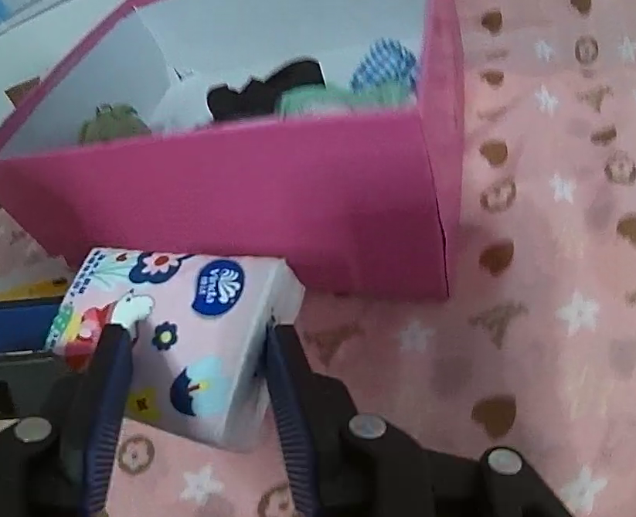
(1) Estimate depth: pixel (337,408). (Unit: centimetres)
Solution: About 9.2 cm
(2) Estimate the distance from the camera to pixel (117,178). (Unit: centimetres)
Solution: About 20.6 cm
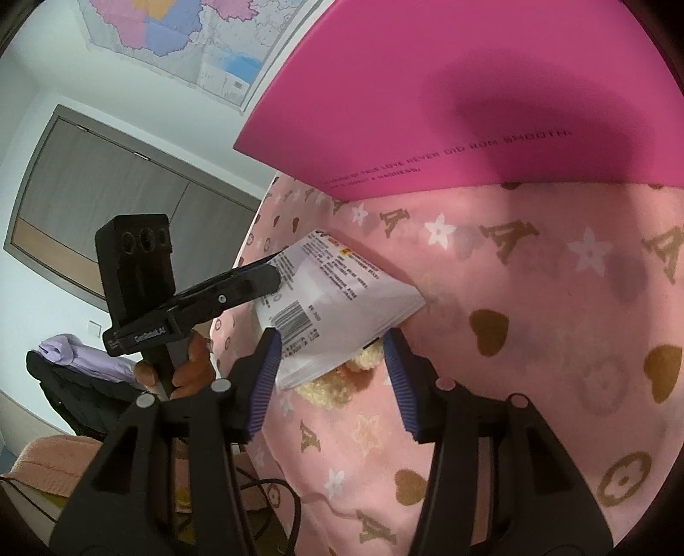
(3) Estimate depth: pixel (464,257). (Unit: centimetres)
Solution: About 11.2 cm
(4) Estimate the distance from the camera to pixel (552,190). (Unit: centimetres)
Solution: About 8.1 cm
